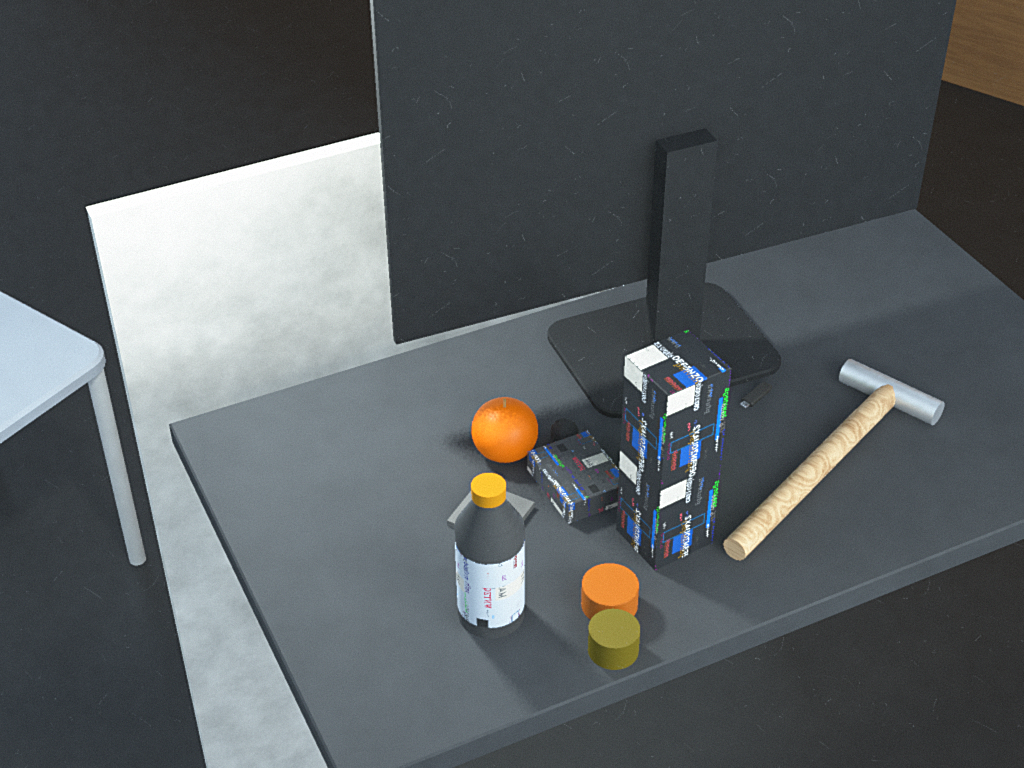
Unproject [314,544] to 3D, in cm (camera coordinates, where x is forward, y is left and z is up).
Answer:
(154.6, 19.0, -15.4)

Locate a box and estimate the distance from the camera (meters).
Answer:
[671, 447], 1.419 meters

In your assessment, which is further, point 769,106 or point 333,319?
point 333,319

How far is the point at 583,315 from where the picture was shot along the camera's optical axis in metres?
1.798

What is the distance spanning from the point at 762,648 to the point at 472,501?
1356mm

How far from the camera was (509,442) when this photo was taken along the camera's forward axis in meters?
1.591

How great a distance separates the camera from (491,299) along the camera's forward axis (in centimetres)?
161.6

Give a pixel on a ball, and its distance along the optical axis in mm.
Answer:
(563, 429), 1630 mm

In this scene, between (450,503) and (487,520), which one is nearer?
(487,520)

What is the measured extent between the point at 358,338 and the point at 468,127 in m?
0.529

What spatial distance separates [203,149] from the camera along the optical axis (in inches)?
148.76

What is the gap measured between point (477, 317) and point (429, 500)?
0.191 meters

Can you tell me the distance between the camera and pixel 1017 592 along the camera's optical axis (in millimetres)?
2712

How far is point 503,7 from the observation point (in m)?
1.413

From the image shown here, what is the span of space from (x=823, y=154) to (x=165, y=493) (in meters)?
0.884

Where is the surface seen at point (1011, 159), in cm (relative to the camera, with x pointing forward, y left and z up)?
(372.7, -115.9, 52.1)

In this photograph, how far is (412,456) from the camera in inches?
64.52

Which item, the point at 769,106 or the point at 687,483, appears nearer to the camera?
the point at 687,483

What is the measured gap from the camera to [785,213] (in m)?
1.705
